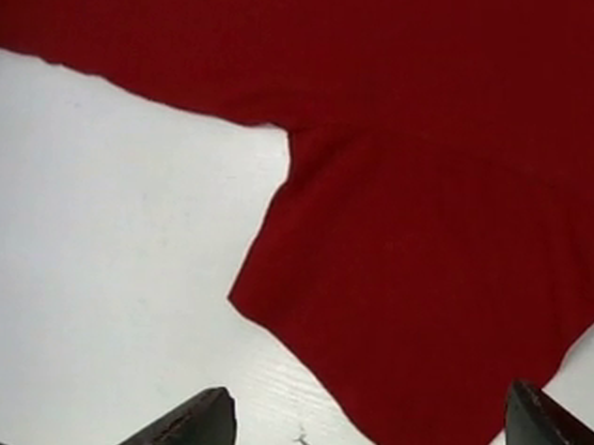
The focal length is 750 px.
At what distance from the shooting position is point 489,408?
1.176ft

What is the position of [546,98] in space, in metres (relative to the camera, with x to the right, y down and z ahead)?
(0.117, -0.059, 0.346)

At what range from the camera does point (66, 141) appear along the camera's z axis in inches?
19.92

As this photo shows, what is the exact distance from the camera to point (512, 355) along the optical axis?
1.157ft

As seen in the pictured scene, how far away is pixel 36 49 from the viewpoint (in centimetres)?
51.6

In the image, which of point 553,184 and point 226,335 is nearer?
point 553,184

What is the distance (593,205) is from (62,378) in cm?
35.1

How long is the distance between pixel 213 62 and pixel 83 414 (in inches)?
9.34

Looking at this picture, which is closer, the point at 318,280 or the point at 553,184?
the point at 553,184

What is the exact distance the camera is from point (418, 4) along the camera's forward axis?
0.381 meters

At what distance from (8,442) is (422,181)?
1.125 ft

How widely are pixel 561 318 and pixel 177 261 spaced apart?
230 millimetres

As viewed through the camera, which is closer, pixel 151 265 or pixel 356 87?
pixel 356 87

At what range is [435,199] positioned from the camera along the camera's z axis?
37.2 centimetres

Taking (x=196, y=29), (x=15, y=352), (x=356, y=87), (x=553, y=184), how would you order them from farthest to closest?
1. (x=15, y=352)
2. (x=196, y=29)
3. (x=356, y=87)
4. (x=553, y=184)

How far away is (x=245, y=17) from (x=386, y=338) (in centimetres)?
19.4

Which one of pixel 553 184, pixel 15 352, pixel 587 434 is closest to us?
pixel 587 434

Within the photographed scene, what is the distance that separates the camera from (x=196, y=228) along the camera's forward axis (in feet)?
1.488

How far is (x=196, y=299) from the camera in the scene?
0.451 meters

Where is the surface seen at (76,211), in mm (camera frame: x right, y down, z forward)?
(-140, -6, 501)

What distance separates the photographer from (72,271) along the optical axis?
0.501m

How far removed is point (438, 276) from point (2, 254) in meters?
0.315

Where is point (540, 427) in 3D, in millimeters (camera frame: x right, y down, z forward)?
(38, 32, 110)
